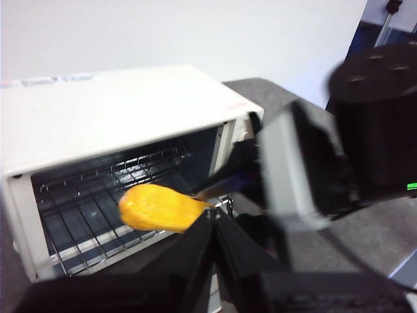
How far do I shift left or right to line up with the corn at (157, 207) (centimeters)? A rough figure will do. 4 centimeters left
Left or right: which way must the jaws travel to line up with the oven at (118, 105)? left
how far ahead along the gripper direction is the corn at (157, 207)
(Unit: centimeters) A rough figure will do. 7 centimeters
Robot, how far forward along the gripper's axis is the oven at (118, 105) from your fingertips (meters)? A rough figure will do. 0.29 meters
